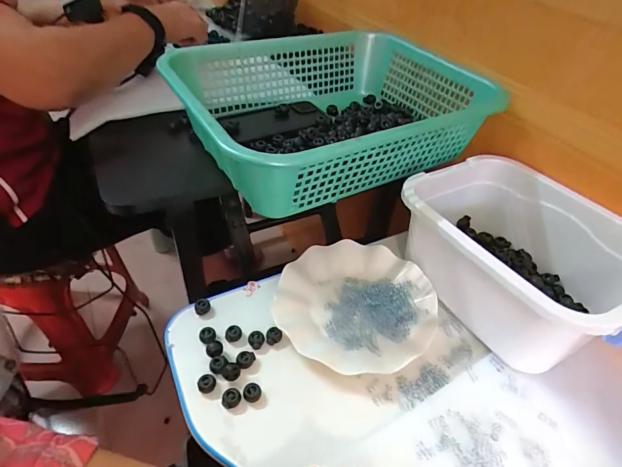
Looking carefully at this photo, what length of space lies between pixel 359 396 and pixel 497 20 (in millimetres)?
589

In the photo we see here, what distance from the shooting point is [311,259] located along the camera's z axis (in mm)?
489

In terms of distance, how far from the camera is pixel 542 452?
0.346 m

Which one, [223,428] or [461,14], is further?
[461,14]

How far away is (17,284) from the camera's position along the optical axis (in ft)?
2.322

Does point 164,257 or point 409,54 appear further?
point 164,257

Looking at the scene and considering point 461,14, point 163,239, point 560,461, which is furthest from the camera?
point 163,239

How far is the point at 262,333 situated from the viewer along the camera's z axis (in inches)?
16.30

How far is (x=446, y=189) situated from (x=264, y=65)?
31.9 centimetres

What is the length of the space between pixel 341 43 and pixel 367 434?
55.8 centimetres

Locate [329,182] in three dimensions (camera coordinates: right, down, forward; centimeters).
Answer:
(2.0, -5.5, 40.7)

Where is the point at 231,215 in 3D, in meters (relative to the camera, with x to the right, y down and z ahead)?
(-0.131, -0.029, 0.620)

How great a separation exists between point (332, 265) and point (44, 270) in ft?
2.032

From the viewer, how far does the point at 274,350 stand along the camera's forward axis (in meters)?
0.412

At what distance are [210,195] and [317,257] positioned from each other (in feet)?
0.512

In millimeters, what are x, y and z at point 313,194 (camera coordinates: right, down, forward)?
(3, -42, 408)

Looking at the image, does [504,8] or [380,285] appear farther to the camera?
[504,8]

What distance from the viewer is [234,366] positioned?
0.381 meters

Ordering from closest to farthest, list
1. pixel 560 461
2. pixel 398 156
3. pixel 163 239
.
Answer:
1. pixel 560 461
2. pixel 398 156
3. pixel 163 239

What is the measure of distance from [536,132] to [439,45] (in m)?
0.201

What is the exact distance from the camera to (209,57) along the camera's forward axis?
1.657 feet

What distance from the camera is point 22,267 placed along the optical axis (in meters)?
0.747

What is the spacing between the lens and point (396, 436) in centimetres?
34.9
